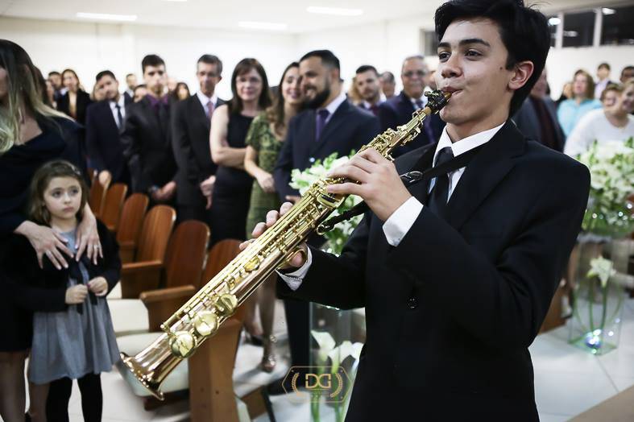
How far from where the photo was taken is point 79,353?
2162 millimetres

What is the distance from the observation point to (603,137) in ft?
15.0

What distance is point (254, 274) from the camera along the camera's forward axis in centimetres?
115

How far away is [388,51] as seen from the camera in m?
13.9

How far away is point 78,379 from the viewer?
2.23 meters

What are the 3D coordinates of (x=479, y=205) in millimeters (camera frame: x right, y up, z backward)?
(348, 11, -1144)

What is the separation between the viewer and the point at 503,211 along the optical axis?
1.12 m

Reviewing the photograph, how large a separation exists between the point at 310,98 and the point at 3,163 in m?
1.77

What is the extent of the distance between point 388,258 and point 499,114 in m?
0.46

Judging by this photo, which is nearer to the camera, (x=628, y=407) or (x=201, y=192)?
(x=628, y=407)

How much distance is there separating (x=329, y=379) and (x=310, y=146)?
1.52 meters

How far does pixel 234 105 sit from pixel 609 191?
2.64 metres

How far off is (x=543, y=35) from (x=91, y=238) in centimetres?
186

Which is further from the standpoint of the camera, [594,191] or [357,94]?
[357,94]

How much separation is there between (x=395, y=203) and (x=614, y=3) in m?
11.0

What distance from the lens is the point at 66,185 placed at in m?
2.20

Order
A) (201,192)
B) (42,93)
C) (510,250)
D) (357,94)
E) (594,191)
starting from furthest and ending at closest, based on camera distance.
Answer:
(357,94)
(201,192)
(594,191)
(42,93)
(510,250)

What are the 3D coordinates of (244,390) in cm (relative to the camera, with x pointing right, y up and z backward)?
(-41, -102, -304)

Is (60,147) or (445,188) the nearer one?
(445,188)

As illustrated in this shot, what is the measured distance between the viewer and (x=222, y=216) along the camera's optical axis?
12.9 feet

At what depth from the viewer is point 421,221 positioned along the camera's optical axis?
1003 mm

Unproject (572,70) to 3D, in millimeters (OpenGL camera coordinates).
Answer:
(5223, 2875, -10938)

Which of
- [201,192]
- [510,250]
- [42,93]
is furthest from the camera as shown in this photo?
[201,192]
